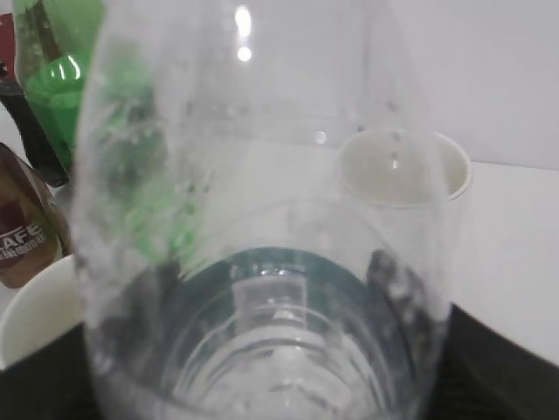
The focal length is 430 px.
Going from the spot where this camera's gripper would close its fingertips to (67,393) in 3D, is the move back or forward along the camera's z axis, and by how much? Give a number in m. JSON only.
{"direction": "back", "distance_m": 0.059}

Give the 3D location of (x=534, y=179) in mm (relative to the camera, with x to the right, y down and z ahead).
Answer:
(209, -12, 357)

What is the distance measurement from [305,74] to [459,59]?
0.382ft

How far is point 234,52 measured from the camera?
334mm

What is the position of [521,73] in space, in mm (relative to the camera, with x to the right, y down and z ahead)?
(177, -89, 319)

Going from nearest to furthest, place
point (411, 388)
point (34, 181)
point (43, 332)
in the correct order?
point (411, 388), point (43, 332), point (34, 181)

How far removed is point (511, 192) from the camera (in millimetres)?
348

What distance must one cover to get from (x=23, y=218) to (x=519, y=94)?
1.179 feet

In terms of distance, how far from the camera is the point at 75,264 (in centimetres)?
23.0

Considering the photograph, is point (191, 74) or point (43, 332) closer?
point (43, 332)

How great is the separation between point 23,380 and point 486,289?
0.933 ft

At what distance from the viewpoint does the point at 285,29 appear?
0.319m

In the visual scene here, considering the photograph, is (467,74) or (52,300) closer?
(52,300)

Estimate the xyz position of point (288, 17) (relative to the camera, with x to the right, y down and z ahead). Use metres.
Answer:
(0.005, -0.128, 0.315)

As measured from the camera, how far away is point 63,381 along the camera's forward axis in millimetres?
65

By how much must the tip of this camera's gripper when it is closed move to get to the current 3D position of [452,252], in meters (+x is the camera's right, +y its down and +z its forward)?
(0.124, 0.016, 0.188)

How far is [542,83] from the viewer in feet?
1.049

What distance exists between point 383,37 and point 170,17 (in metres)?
0.163

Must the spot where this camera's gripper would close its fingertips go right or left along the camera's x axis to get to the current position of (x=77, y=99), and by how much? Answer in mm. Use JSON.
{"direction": "left", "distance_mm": 97}

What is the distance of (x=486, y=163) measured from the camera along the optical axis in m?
0.376

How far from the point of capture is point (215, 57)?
339mm

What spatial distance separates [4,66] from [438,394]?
0.340 m

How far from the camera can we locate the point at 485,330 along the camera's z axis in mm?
78

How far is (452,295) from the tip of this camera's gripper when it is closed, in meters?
0.204

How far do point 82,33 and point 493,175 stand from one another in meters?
0.322

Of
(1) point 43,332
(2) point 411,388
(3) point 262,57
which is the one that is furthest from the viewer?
(3) point 262,57

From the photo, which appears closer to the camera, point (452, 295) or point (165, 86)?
point (452, 295)
